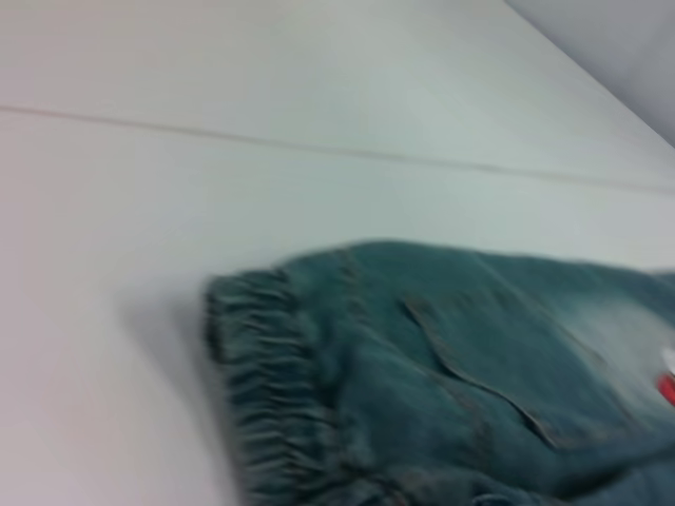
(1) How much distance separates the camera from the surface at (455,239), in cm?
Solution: Estimated at 47.0 cm.
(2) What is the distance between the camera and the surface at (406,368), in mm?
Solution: 310 mm.
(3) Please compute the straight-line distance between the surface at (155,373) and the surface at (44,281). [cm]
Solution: 6.4 cm or so.
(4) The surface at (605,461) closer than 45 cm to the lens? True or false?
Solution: True
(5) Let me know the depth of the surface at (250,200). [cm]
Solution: 39.1 cm from the camera.
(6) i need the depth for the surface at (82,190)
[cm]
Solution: Around 33.3 cm.
